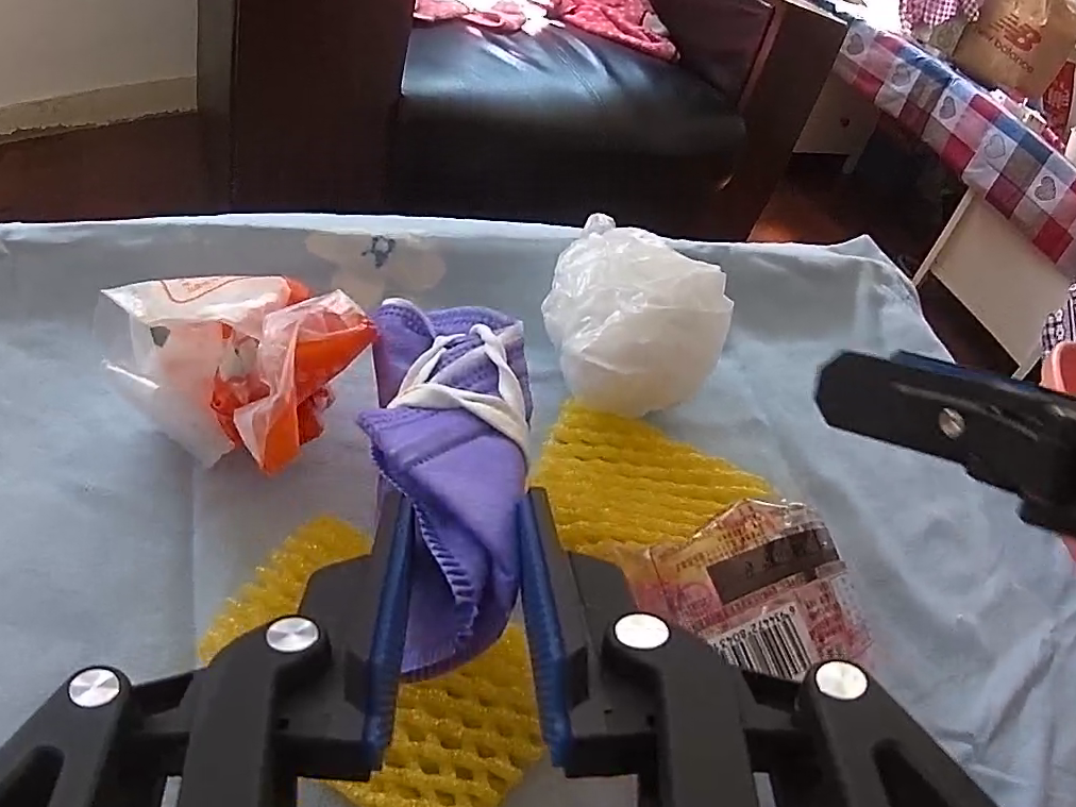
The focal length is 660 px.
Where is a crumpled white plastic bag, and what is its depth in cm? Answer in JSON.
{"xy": [634, 318], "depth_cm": 19.6}
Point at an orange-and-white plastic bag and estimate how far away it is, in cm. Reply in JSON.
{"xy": [251, 360], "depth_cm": 15.9}
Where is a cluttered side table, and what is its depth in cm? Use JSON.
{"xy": [995, 127], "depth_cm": 101.7}
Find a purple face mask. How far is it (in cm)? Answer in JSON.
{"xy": [448, 467], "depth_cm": 12.7}
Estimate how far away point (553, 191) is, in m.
0.833
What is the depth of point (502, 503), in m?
0.123
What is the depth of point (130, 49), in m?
1.118
